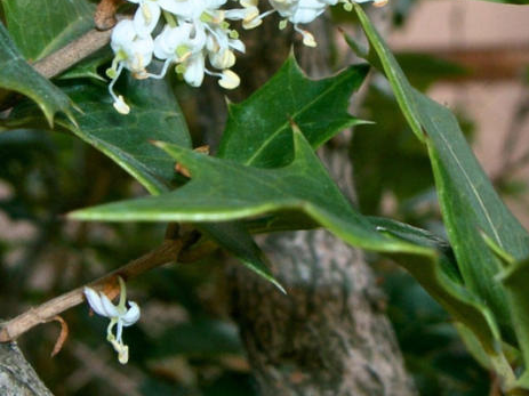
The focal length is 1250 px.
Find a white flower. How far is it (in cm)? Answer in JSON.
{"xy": [128, 58], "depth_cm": 17.2}
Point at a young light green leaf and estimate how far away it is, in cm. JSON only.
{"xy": [457, 185], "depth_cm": 17.7}
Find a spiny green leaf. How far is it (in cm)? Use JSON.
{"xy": [304, 198], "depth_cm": 15.1}
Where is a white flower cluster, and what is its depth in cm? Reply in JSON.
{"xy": [209, 21], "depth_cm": 17.6}
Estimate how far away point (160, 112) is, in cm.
19.1
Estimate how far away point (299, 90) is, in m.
0.193
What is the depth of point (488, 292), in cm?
16.8
